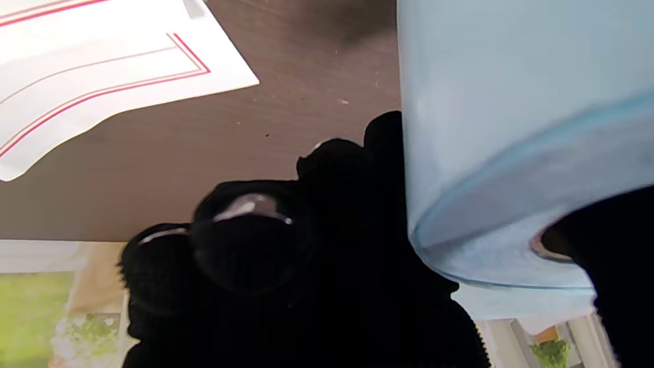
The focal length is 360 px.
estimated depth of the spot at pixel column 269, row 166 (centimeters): 25.9
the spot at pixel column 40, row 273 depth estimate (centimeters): 37.7
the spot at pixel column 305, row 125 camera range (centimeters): 21.1
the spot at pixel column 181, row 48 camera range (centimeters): 14.0
